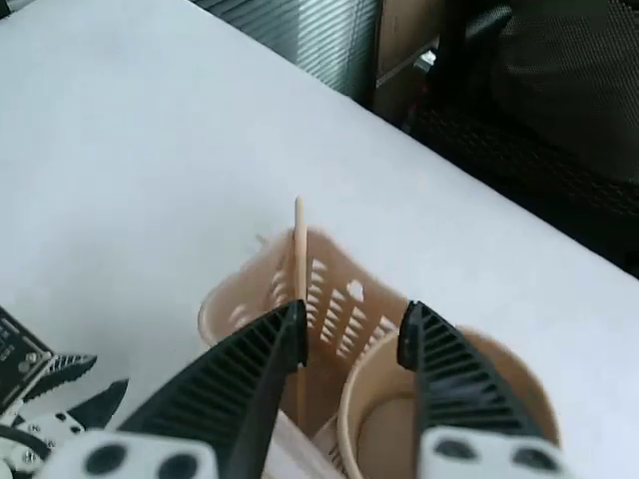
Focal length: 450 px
[request] Straight-line distance, point (91, 116) to point (598, 384)? [inches] Leave out the unit.
[reply] 19.8
[request] Which one's further back, point (324, 185) or point (165, 35)?
[reply] point (165, 35)
[request] how much further back is point (91, 116) compared to point (598, 384)
[inches] Leave out the unit.
[reply] 3.6
[request] Pick the nearer of point (72, 100) and point (552, 283).
[reply] point (552, 283)
[request] From the camera's point of view, is point (150, 92) more than 7 inches away?
[reply] yes
